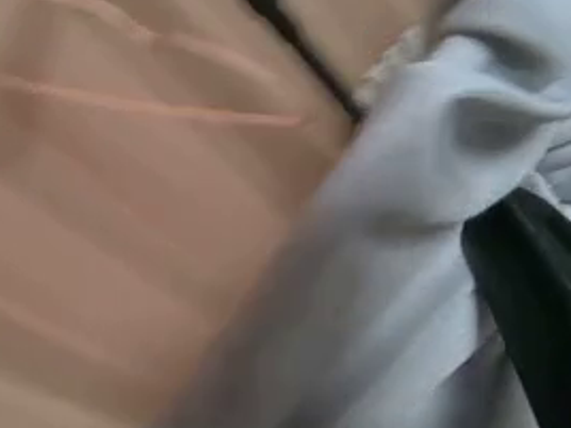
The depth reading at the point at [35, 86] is 658 millimetres.
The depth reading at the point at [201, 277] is 869 millimetres.
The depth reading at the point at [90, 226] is 721 millimetres.
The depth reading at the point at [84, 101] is 707 millimetres.
